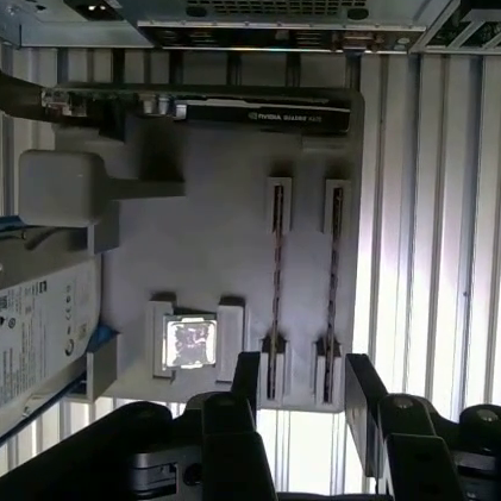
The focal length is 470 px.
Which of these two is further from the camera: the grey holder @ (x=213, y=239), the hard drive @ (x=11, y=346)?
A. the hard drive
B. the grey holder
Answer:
B
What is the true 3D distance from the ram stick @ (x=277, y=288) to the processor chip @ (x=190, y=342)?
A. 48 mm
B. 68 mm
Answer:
B
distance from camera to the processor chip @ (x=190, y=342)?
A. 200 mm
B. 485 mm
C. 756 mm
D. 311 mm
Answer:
D
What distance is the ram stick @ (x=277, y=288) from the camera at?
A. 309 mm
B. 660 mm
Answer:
A
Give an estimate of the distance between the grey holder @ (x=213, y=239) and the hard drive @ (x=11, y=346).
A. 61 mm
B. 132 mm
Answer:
B
